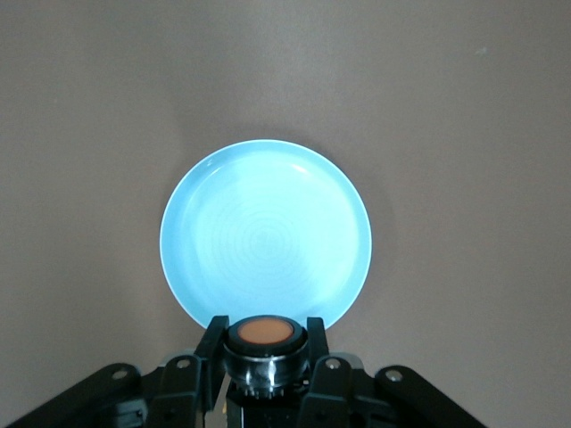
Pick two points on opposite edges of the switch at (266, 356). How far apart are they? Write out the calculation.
Physical size ≈ 3.3 cm
Endpoints: (266, 316), (266, 398)
Apparent size = 398 − 316 = 82 px
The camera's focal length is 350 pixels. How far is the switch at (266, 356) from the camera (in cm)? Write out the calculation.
Distance from the camera = focal length × physical size / apparent size = 350 × 3.3 / 82 = 14.1 cm
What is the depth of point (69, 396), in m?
0.099
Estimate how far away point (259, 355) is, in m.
0.133
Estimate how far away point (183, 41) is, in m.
0.300
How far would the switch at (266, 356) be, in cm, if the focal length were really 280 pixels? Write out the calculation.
Distance from the camera = focal length × physical size / apparent size = 280 × 3.3 / 82 = 11.3 cm
